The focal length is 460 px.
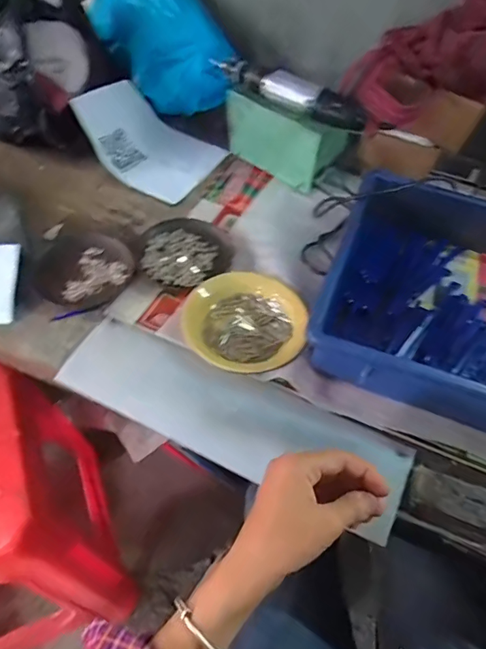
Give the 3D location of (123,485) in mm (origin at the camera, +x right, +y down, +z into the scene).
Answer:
(-240, 324, 923)

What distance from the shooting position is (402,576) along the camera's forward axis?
462 mm

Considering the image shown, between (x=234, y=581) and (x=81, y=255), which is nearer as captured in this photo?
(x=234, y=581)

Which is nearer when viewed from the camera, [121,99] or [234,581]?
[234,581]

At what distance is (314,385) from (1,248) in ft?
1.200

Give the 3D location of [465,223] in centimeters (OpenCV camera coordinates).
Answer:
(27.5, -12.4, 56.1)

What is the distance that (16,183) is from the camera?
2.030ft

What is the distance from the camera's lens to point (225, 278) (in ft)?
1.722

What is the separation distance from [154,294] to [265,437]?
0.678 ft

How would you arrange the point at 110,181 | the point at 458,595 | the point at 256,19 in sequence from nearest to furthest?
the point at 458,595, the point at 110,181, the point at 256,19

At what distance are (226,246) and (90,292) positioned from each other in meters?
0.171

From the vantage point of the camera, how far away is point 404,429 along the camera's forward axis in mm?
442

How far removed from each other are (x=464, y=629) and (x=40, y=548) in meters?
0.475

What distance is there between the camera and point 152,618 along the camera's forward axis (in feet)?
2.833

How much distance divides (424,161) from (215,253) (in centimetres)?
31.1

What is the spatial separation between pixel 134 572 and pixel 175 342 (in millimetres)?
630

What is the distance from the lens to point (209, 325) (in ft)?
1.653

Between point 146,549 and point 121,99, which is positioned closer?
point 121,99

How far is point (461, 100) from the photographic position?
1.861 feet

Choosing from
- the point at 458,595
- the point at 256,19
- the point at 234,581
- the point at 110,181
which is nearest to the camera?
the point at 234,581

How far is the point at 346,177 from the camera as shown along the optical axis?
64.9 cm

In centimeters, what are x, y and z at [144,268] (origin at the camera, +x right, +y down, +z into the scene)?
(-11.5, -6.5, 53.4)

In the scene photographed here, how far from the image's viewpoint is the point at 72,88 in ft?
2.075
